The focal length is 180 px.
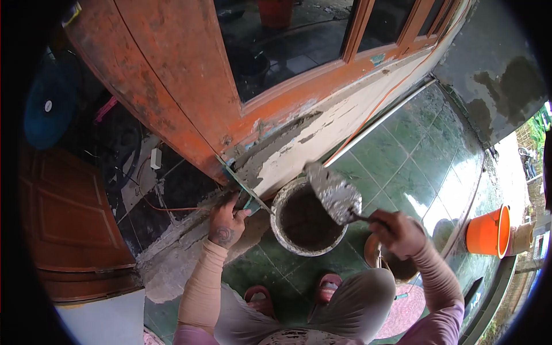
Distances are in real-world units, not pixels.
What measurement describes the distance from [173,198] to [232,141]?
69.6cm

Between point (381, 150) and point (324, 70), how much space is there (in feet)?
2.364

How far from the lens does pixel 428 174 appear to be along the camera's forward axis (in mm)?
806

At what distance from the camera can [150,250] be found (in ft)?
2.077

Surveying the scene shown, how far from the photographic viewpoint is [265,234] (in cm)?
70.8

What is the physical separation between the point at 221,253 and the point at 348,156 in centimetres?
70.5

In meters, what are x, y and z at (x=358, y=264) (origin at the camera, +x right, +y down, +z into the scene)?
(0.309, 0.422, 0.662)

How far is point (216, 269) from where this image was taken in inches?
11.72

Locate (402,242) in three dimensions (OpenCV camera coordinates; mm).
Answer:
(210, 134, 255)

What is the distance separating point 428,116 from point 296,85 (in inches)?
49.75

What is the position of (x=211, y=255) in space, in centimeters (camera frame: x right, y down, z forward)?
(-15.4, 17.0, 29.8)

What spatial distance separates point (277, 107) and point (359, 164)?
656mm

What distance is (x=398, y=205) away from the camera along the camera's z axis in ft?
2.509

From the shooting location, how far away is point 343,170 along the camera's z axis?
0.809m

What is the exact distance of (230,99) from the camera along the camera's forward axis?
0.190 m

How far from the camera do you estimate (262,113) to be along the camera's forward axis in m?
0.266

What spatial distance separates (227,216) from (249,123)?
0.614ft

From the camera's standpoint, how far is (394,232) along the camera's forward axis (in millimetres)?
268
